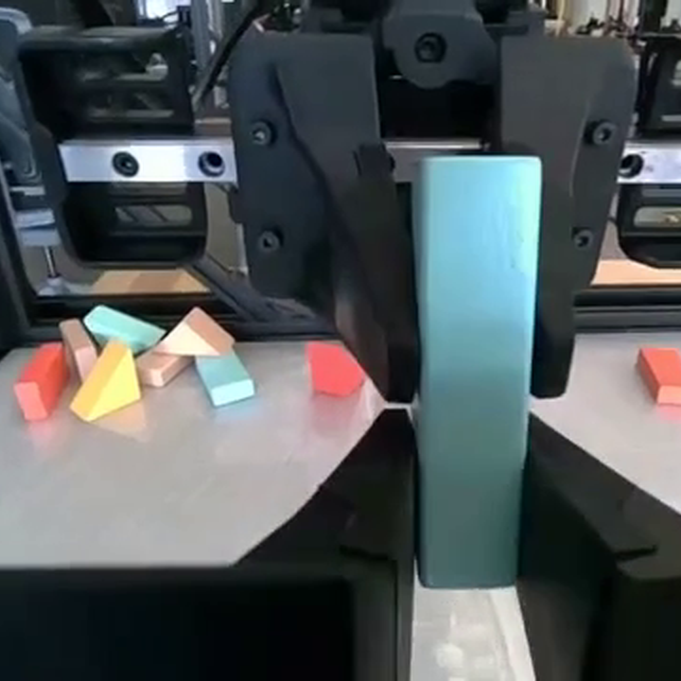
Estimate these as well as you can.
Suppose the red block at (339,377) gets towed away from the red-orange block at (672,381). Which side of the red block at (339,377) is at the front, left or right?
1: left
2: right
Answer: 1
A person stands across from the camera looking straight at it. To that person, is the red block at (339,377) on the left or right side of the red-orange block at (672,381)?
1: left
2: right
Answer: 2
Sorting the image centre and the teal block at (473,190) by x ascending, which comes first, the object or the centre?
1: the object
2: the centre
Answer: 2
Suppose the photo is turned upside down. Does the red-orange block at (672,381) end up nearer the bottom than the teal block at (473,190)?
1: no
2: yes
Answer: 1
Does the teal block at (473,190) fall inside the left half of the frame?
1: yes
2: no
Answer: 2
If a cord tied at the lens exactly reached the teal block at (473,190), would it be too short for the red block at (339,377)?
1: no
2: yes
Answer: 2
